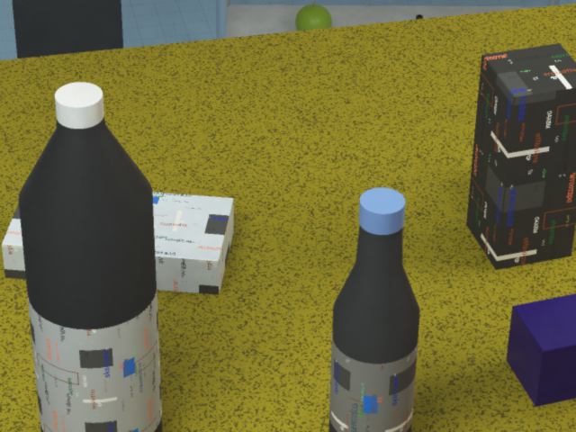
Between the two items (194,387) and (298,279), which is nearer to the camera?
(194,387)

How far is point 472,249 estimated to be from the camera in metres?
1.475

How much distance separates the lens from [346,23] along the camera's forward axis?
130.94 inches

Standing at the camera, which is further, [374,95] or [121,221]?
[374,95]

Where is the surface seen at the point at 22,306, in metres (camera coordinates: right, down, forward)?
(-0.216, 0.074, 1.406)

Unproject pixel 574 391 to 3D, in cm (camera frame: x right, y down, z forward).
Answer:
(22.0, 13.5, 131.8)

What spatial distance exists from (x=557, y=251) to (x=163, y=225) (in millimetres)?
334

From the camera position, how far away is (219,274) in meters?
1.411

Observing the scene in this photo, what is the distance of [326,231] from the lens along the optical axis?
149.4 centimetres

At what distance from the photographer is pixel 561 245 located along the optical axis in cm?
145.7

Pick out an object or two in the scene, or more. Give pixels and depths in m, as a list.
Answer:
- box (525,157): 1.389 m

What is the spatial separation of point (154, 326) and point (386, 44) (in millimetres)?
653

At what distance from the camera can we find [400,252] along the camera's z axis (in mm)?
1150

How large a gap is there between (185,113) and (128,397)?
50.8 cm

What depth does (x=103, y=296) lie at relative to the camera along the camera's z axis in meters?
1.128

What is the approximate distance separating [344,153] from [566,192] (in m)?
0.248

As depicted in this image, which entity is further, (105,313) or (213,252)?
(213,252)

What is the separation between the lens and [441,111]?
1.653 m
